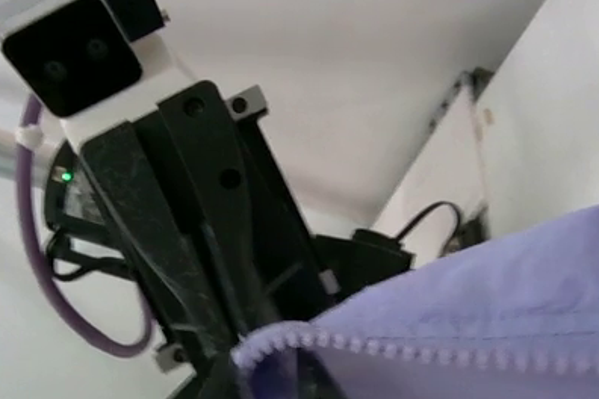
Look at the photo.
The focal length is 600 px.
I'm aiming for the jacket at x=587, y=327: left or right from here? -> right
